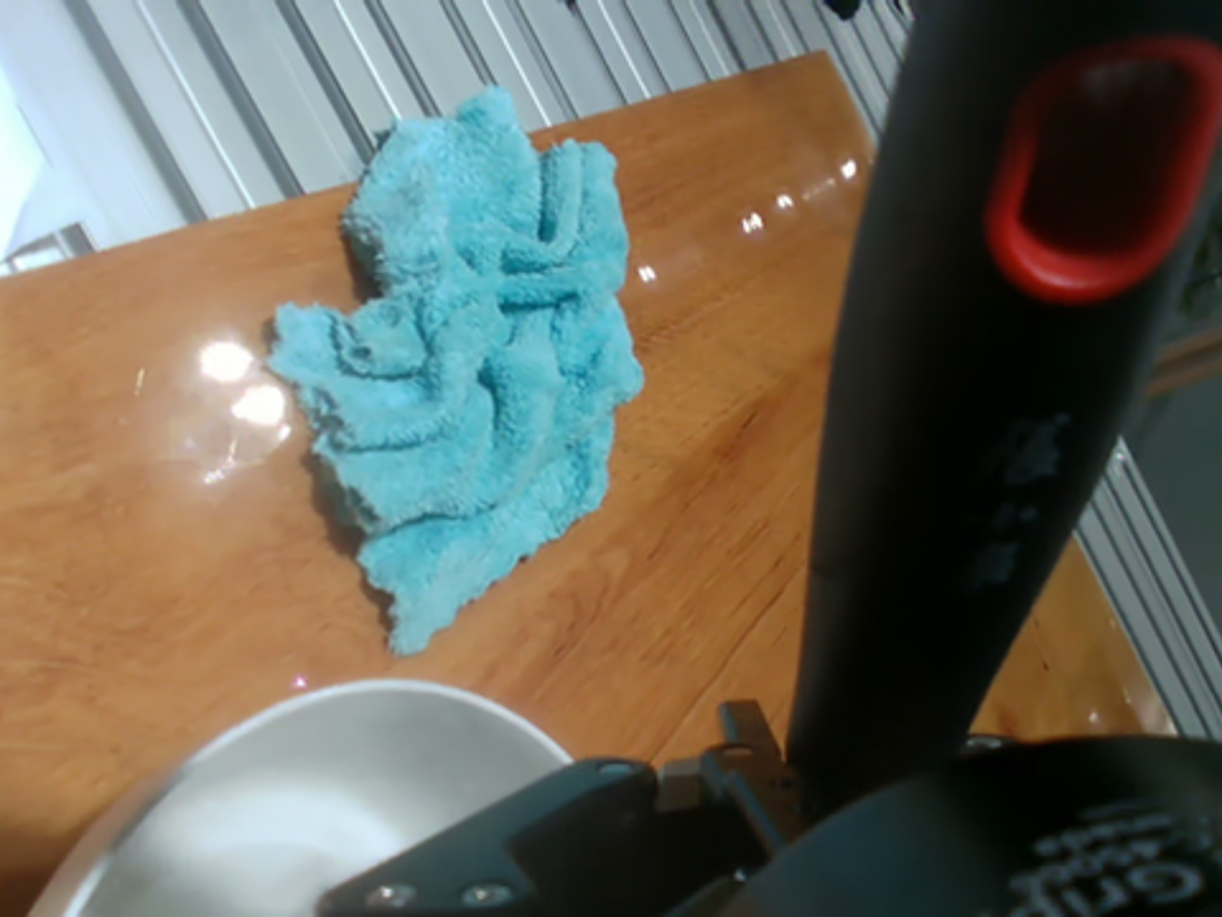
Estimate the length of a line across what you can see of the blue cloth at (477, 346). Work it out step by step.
Physical size: about 16.8 cm
Edges: (389, 142), (558, 532)
Apparent size = sqrt((558 - 389)^2 + (532 - 142)^2) = 425 px
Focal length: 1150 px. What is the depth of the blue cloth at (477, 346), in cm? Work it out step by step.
Depth = focal length * physical size / apparent size = 1150 * 16.8 / 425 = 45.5 cm
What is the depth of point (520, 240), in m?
0.473
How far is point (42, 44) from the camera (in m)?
0.381
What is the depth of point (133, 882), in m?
0.295
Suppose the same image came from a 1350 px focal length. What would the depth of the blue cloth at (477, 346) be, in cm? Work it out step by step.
Depth = focal length * physical size / apparent size = 1350 * 16.8 / 425 = 53.4 cm
